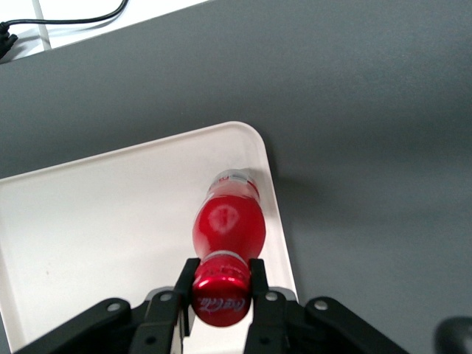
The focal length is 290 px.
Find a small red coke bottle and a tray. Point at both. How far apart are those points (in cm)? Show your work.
Small red coke bottle: at (230, 224), depth ~ 17.2 cm
Tray: at (96, 228), depth ~ 34.3 cm
Offset in the image plane ~ 17.2 cm
Depth offset = 34.3 - 17.2 = 17.1 cm
Straight-line distance = sqrt(offset in the image plane**2 + depth offset**2) = sqrt(17.2**2 + 17.1**2) = 24.3 cm
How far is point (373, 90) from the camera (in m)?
0.290
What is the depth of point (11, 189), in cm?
35.5
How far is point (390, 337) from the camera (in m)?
0.305
